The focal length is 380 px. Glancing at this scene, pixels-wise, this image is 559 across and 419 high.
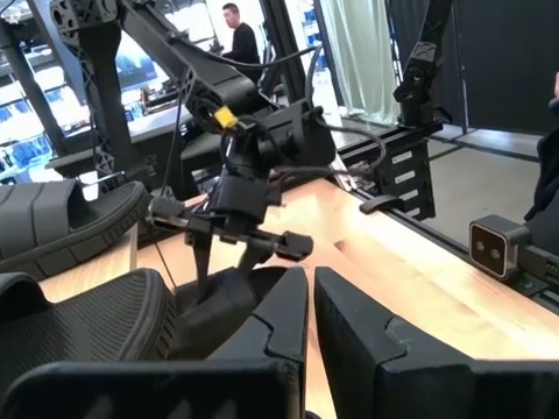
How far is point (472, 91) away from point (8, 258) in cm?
350.1

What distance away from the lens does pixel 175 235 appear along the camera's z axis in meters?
0.692

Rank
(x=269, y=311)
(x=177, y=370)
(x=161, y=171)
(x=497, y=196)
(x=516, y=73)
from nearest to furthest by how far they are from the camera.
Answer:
(x=177, y=370) < (x=269, y=311) < (x=161, y=171) < (x=497, y=196) < (x=516, y=73)

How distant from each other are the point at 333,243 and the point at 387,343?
45.1 centimetres

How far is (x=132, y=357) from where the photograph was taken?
13.9 cm

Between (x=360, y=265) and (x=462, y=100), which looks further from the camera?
(x=462, y=100)

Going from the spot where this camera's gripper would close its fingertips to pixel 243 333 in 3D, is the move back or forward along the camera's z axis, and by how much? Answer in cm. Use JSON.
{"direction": "back", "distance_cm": 4.3}

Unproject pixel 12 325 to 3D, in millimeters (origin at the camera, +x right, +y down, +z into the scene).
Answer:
(-120, 52, 164)

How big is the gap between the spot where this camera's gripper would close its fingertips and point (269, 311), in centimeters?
3.6

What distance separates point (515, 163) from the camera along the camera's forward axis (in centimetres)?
256.9

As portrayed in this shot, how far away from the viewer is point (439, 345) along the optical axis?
6.3 centimetres

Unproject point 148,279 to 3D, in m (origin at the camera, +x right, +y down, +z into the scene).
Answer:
(-0.060, 0.032, 0.171)

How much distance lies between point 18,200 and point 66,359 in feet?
0.679

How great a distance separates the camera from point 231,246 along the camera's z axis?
58.9cm

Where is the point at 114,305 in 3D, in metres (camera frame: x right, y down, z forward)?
(-0.074, 0.043, 0.166)

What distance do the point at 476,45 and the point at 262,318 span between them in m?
3.426

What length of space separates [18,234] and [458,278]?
39.6cm

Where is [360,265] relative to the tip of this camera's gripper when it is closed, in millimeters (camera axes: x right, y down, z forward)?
(87, 47, 338)

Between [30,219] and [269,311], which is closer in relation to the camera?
[269,311]

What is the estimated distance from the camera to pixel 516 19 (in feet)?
8.236

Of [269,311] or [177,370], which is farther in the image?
[269,311]

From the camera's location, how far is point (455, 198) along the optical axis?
2347 millimetres

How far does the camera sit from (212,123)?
0.422 meters

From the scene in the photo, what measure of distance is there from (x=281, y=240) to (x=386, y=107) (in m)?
3.766

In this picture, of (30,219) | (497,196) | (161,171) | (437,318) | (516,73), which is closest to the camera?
(30,219)

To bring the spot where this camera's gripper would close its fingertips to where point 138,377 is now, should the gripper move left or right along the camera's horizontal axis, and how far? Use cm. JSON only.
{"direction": "left", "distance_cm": 2.1}

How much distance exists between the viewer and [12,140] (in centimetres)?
457.8
